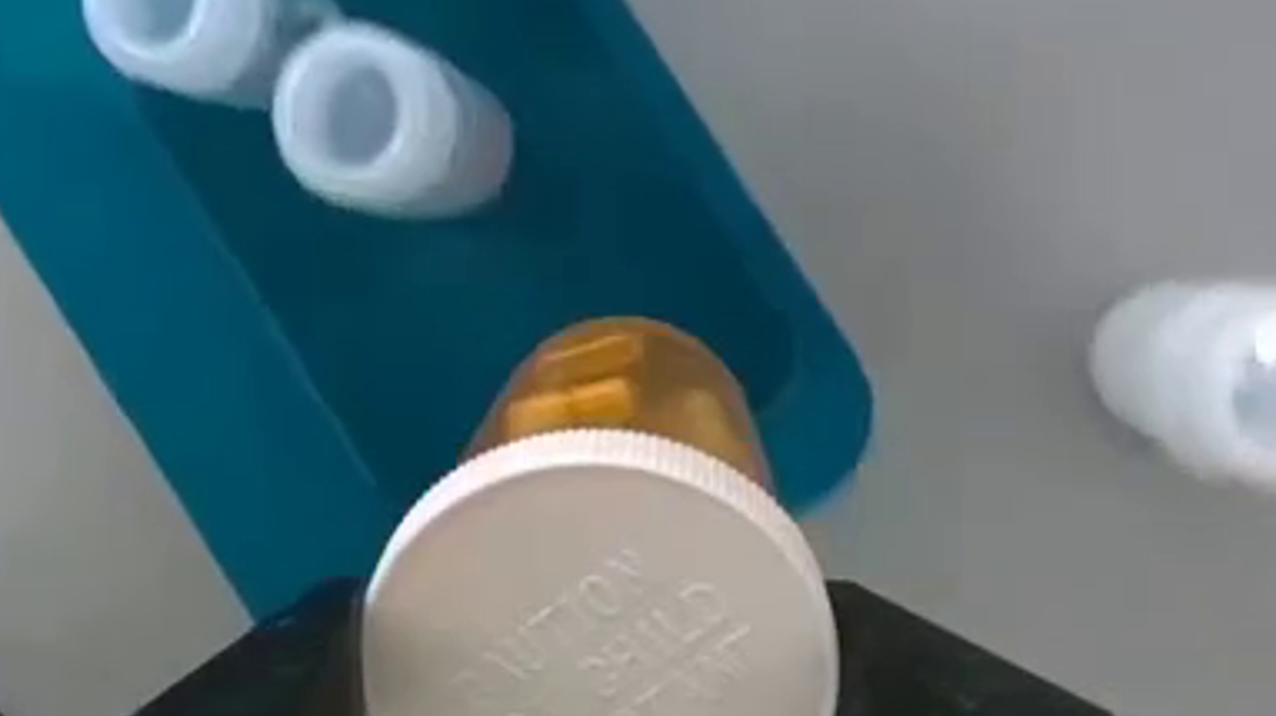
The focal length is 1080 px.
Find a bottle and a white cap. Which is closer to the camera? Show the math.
Bottle: pixel (198, 11), depth ~ 20.5 cm
White cap: pixel (598, 607), depth ~ 8.3 cm
Depths: 8.3 < 20.5
Answer: white cap
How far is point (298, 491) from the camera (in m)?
0.27
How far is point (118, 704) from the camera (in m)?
0.31
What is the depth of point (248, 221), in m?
0.28
